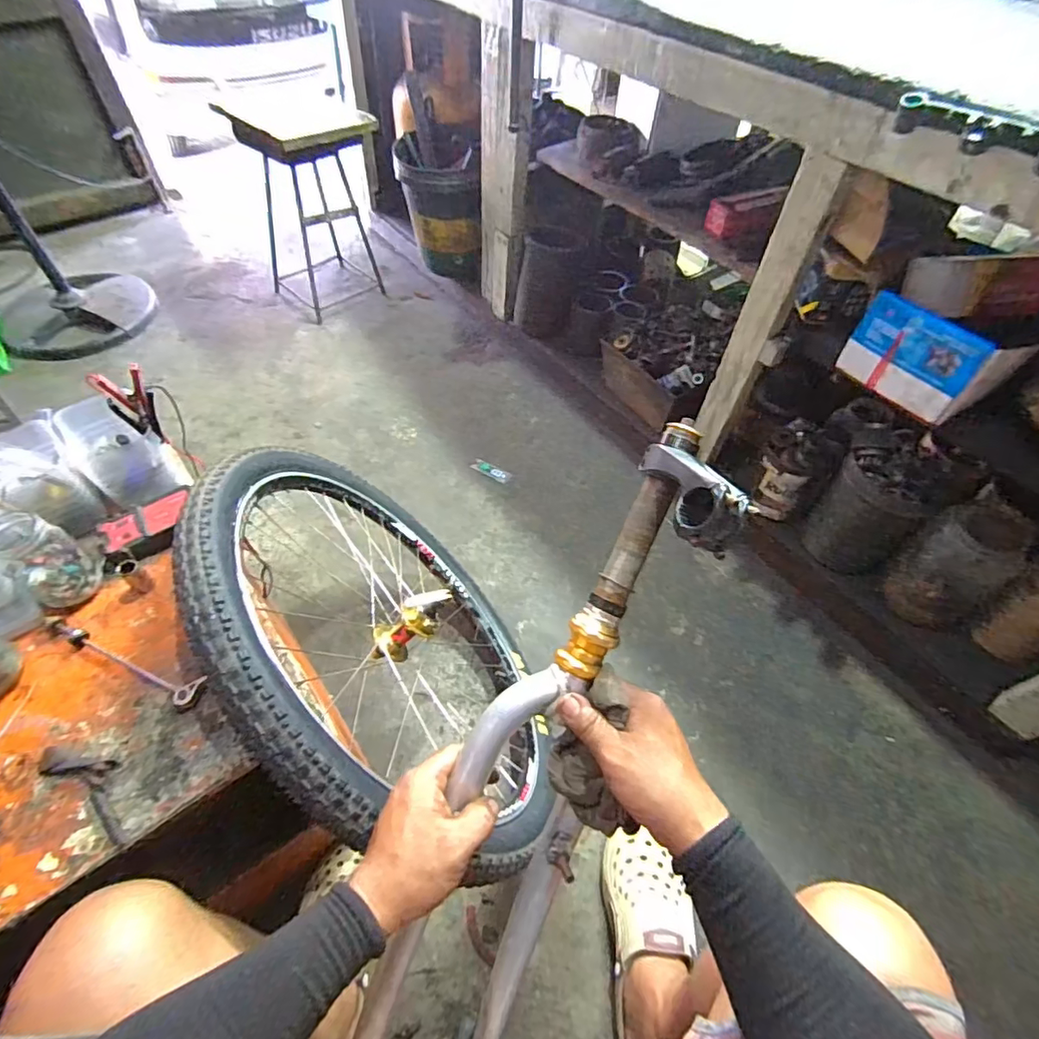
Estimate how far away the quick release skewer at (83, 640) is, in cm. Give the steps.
Endpoints: (45, 628), (202, 694)
Actual size ≈ 17.3 cm
Apparent size = √((202 - 45)² + (694 - 628)²) = 170 px
Focal length ≈ 540 px
Distance from the camera = focal length · actual size / apparent size = 540 · 17.3 / 170 = 55.0 cm
